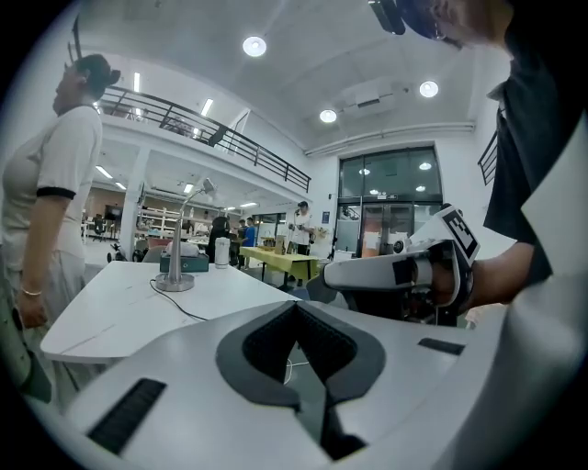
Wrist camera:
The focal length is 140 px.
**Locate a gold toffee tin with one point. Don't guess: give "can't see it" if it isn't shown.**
can't see it

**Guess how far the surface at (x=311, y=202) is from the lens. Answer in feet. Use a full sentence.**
The distance between the lens and the surface at (x=311, y=202) is 17.6 ft.

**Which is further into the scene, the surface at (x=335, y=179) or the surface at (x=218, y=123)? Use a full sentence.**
Of the surface at (x=335, y=179) and the surface at (x=218, y=123), the more remote from the camera is the surface at (x=335, y=179).

